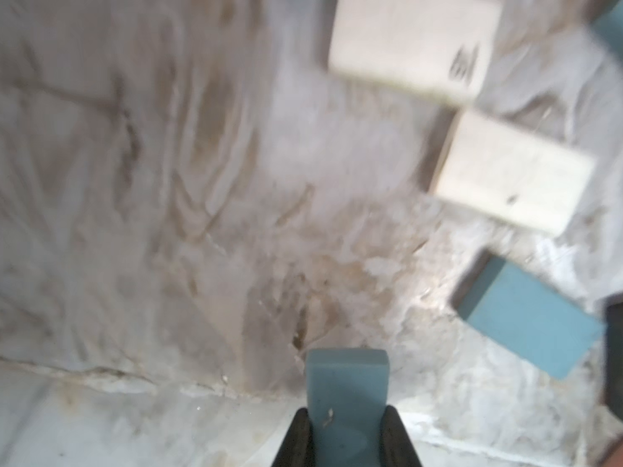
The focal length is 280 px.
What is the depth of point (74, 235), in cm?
9.7
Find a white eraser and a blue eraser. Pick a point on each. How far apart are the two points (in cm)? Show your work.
White eraser: at (418, 46), depth ≈ 7.6 cm
Blue eraser: at (510, 306), depth ≈ 9.5 cm
Offset in the image plane ≈ 7.7 cm
Depth offset = 9.5 - 7.6 = 1.9 cm
Distance = √(offset in the image plane² + depth offset²) = √(7.7² + 1.9²) = 7.9 cm
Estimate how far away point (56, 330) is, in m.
0.106
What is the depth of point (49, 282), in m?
0.101
